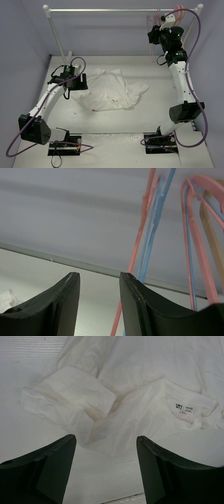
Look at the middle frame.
Prompt: Of the surface at (122, 213) and the surface at (221, 277), which is a longer way from the camera?
Response: The surface at (122, 213)

Prompt: Is the surface at (154, 306) in front of the surface at (13, 289), as seen from the camera? Write 1 for yes and 0 for no.
Response: 1

Prompt: Which is the far one, the surface at (106, 256) or the surface at (213, 319)?
Response: The surface at (106, 256)

Prompt: How far does the surface at (85, 290) lie from the point of view of this shot?
Response: 0.607 m

Prompt: Tell me how far it is between the surface at (154, 306) and the surface at (106, 256).
Response: 0.545 m

Prompt: Judging from the image, how far is the surface at (221, 277) from the surface at (122, 213)?
Response: 0.265 m

Prompt: Now find how far the surface at (13, 289) is from the surface at (85, 290).
Response: 0.238 m

